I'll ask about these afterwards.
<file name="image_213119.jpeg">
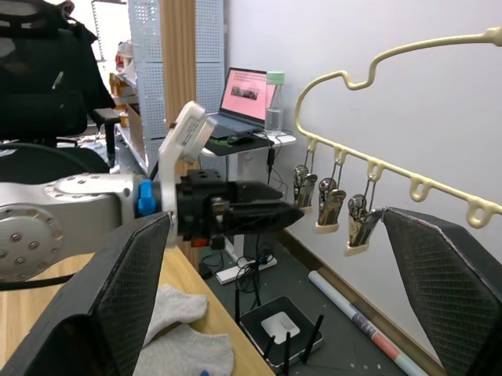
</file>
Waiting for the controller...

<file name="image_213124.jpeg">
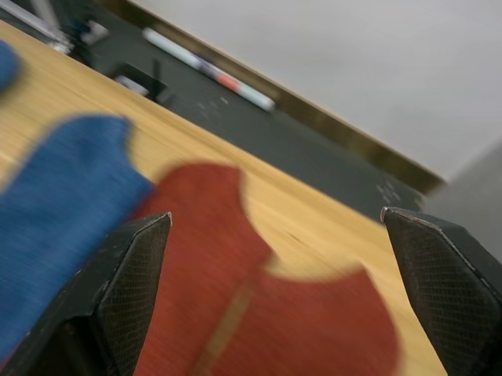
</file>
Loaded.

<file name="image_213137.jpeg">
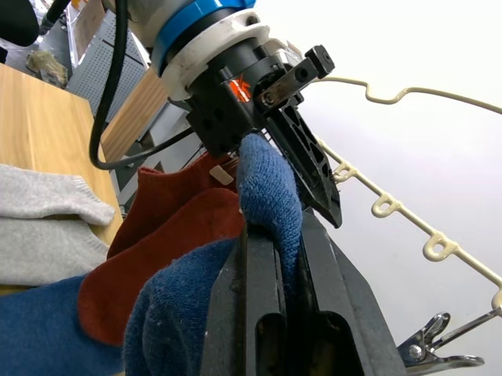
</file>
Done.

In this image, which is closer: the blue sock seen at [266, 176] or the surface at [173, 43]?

blue sock seen at [266, 176]

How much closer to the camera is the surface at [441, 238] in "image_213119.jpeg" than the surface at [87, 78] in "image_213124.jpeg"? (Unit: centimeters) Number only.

17.9

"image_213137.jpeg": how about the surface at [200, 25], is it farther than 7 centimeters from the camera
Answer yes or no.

Yes

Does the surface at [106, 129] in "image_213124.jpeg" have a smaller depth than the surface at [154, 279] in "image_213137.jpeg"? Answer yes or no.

No

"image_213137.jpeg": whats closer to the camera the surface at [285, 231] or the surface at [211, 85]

surface at [285, 231]

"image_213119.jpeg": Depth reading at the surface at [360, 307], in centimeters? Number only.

122.1

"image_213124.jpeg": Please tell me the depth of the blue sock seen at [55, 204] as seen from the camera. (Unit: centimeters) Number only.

18.9

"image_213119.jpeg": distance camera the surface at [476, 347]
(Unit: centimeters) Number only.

6.3

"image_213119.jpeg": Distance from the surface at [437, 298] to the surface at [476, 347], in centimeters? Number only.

1.4

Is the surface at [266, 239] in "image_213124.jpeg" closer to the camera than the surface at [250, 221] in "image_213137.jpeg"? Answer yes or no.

No

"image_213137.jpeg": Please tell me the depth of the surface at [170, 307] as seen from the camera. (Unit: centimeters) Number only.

8.9

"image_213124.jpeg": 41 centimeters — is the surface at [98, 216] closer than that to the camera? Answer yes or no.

Yes

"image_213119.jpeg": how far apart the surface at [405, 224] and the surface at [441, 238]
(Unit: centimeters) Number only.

1.8

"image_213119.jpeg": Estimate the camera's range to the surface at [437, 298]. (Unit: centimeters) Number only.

7.6

